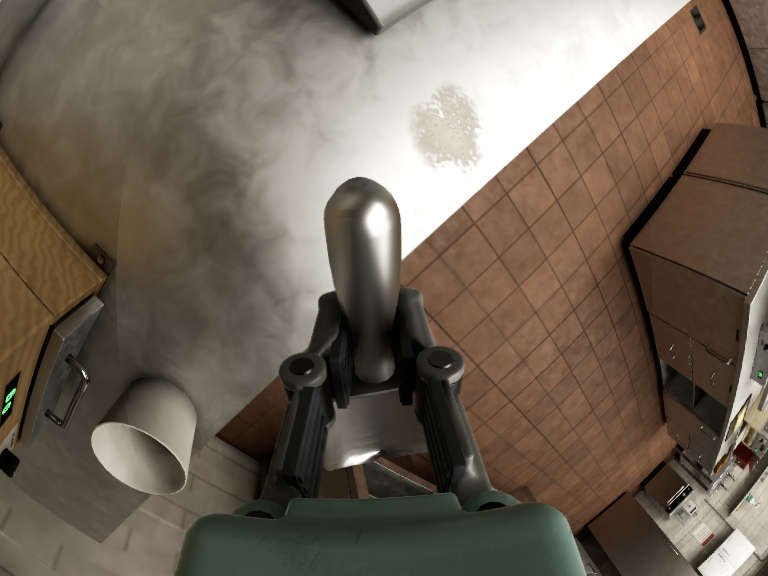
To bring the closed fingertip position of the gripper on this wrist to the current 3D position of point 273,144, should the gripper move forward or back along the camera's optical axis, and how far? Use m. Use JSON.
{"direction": "forward", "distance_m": 0.196}

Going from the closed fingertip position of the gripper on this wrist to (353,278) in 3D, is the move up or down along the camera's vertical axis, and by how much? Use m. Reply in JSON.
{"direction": "up", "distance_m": 0.021}

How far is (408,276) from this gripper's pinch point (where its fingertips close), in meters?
1.26

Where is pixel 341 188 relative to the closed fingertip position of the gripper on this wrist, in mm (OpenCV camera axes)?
(-6, -45, -48)

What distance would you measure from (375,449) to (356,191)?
0.703 feet

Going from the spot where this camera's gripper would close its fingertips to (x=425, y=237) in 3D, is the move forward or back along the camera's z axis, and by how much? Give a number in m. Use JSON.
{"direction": "forward", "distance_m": 0.271}

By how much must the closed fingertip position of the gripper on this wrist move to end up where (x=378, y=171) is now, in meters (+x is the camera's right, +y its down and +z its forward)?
(-0.001, -0.148, 0.231)

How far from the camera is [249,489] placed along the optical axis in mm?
1375

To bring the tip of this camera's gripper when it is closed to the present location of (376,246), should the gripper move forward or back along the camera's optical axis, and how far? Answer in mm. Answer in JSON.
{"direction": "back", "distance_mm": 46}

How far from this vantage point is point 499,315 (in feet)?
5.11

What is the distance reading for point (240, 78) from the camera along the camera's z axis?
0.30m

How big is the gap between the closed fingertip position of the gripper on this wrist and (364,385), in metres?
0.02

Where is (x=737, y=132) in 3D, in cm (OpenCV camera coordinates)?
(225.4, -99.2, 115.5)

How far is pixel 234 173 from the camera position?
0.33 metres

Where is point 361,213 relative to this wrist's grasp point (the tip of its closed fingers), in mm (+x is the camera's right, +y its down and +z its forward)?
(-1, -37, -52)

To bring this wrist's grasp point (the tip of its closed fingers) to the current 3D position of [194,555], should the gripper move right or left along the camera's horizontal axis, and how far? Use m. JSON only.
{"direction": "left", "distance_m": 0.026}

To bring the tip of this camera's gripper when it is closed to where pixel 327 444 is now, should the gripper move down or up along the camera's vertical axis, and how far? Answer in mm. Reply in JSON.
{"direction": "down", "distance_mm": 73}

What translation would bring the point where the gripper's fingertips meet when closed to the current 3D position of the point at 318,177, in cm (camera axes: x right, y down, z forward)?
(-6.7, -13.9, 22.0)
